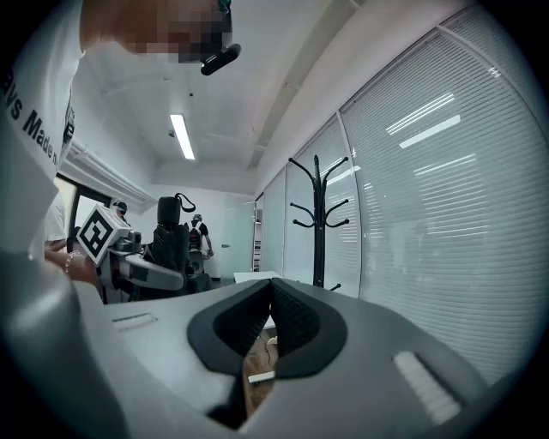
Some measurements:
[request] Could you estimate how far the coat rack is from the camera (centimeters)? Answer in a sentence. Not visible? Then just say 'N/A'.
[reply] The camera is 75 centimeters from the coat rack.
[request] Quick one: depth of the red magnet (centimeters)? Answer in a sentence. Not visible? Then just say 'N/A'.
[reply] N/A
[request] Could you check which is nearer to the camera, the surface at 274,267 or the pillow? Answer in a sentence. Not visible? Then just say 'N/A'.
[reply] N/A
